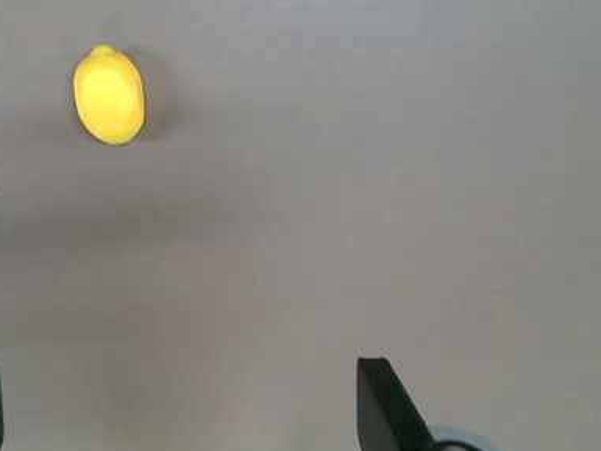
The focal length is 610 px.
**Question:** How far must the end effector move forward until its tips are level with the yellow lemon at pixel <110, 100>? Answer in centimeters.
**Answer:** 38.0 cm.

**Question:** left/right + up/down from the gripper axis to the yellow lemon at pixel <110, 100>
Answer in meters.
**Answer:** Left by 0.082 m, then up by 0.060 m.

